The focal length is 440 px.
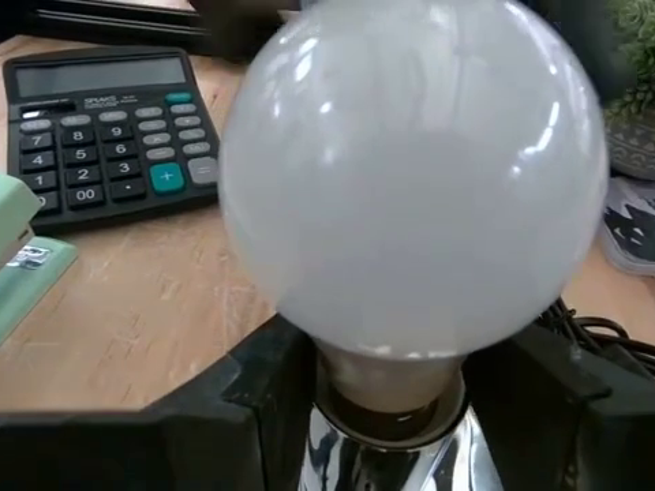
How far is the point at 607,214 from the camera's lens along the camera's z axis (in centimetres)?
27.6

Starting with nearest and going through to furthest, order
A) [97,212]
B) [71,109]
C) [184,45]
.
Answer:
[97,212] < [71,109] < [184,45]

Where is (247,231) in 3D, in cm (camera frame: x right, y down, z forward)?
(-1.2, -0.2, 6.7)

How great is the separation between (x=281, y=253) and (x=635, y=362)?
0.168 meters

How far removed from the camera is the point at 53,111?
0.926 feet

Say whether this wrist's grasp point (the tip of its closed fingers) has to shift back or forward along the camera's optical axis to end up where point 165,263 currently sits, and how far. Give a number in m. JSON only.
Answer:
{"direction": "forward", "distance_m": 0.124}

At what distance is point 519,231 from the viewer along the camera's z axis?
56mm

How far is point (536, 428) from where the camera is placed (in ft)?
0.225

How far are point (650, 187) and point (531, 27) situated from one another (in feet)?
1.056

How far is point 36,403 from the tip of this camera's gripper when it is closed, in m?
0.148

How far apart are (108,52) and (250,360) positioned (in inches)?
12.81

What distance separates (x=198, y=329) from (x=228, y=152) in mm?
151

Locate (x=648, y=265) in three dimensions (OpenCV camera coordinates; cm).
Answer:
(18.5, 1.1, 24.7)

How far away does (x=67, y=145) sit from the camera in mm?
264

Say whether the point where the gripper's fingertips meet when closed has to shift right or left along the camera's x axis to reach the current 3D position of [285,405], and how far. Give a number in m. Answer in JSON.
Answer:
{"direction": "left", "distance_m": 0.021}

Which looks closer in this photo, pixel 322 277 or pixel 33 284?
pixel 322 277

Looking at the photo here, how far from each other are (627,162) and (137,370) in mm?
330

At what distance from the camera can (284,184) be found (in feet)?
0.200

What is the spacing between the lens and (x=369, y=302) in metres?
0.061

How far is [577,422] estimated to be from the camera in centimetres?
5.8

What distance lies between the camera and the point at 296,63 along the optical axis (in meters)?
0.062

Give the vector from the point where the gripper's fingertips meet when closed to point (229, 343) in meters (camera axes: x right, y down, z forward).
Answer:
(-0.058, 0.026, 0.091)

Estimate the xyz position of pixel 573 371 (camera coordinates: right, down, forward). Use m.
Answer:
(0.037, 0.019, 0.065)

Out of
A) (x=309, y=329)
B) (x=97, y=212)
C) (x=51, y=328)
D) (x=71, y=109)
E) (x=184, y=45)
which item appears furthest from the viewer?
(x=184, y=45)

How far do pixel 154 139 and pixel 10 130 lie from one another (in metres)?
0.083

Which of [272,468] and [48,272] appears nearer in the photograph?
[272,468]

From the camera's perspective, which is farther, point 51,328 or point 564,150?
point 51,328
